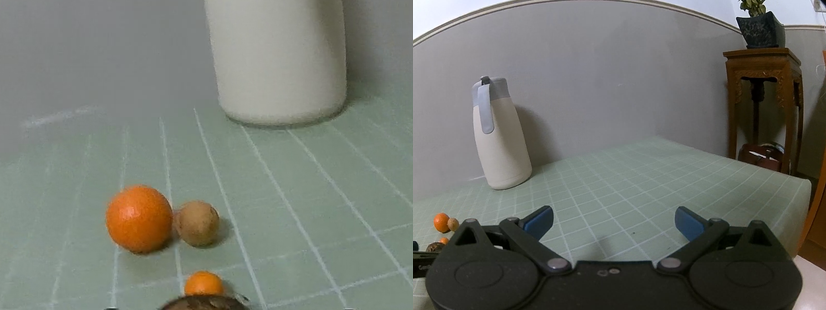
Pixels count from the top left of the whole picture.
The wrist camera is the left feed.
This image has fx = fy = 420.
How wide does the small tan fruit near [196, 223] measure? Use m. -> Roughly 0.026 meters
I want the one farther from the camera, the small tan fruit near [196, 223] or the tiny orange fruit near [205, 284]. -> The small tan fruit
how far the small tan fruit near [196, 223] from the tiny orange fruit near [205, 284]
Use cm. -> Roughly 4.7 centimeters
